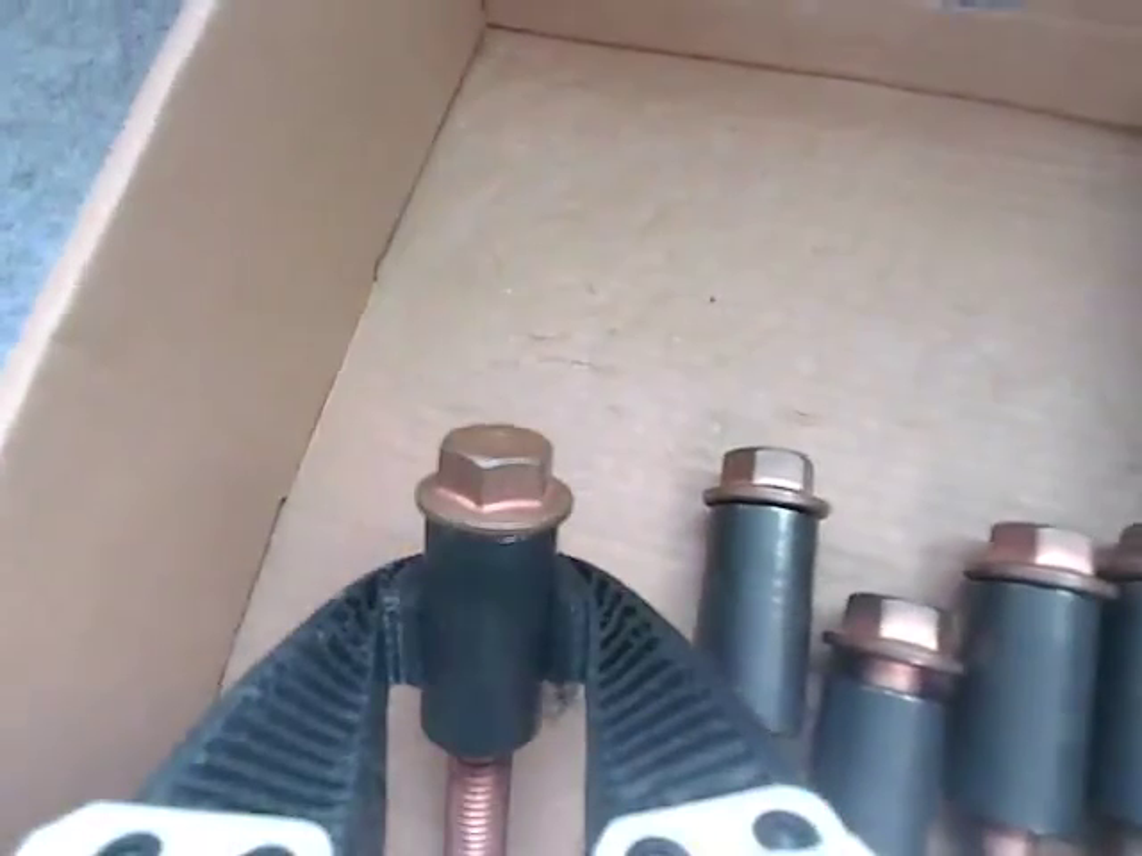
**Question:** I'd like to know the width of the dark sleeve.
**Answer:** 1.9 centimetres

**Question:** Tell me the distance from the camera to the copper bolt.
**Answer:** 10.5 centimetres

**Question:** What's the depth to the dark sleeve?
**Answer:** 11.0 centimetres

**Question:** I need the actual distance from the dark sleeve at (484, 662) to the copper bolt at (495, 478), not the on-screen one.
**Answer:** 2.6 centimetres

